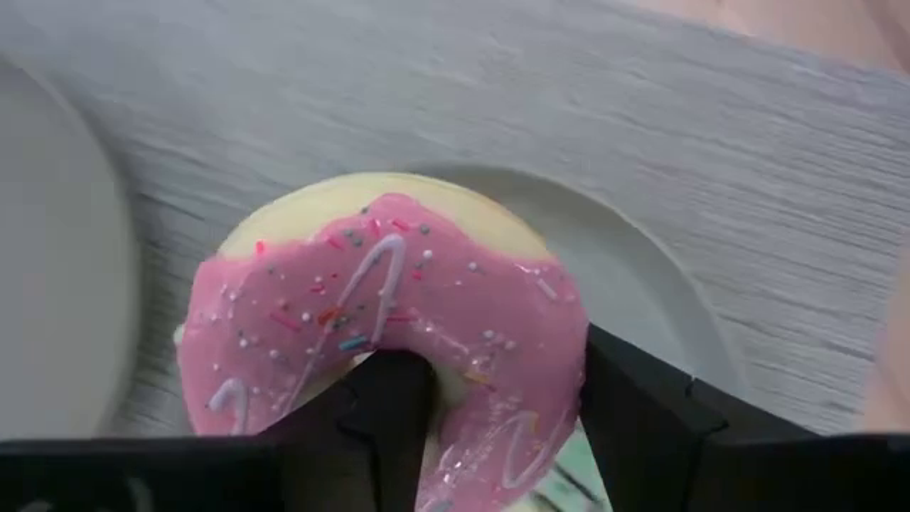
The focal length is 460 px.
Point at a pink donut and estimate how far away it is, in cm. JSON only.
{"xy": [387, 283], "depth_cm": 8.2}
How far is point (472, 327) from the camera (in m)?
0.084
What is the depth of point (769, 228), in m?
0.172
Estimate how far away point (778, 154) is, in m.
0.173
